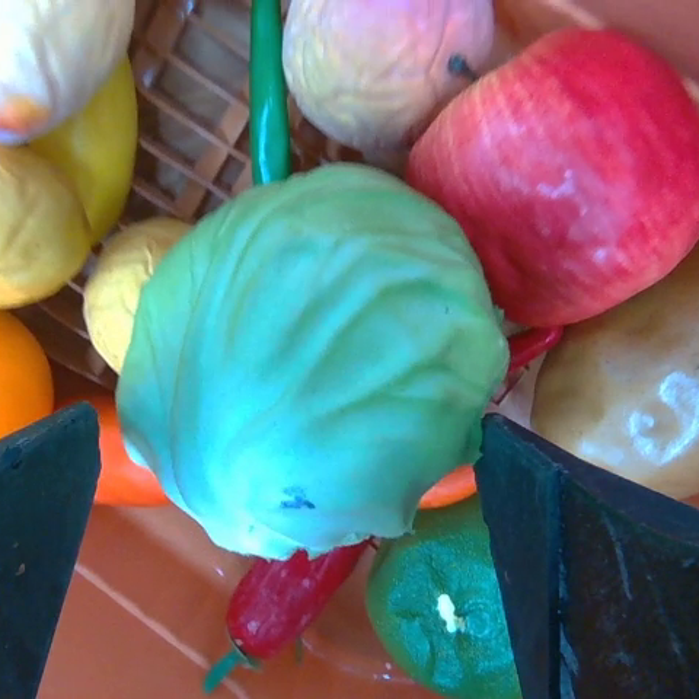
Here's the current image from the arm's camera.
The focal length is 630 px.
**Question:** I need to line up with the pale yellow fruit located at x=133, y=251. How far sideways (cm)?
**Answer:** 5.1cm left

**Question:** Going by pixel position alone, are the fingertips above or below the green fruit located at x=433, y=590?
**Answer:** above

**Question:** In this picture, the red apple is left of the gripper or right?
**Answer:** right

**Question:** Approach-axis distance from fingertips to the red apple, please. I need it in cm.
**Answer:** 4.5cm

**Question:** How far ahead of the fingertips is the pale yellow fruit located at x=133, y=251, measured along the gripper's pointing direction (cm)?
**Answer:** 7.0cm

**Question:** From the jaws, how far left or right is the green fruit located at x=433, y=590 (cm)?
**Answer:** 4.5cm right

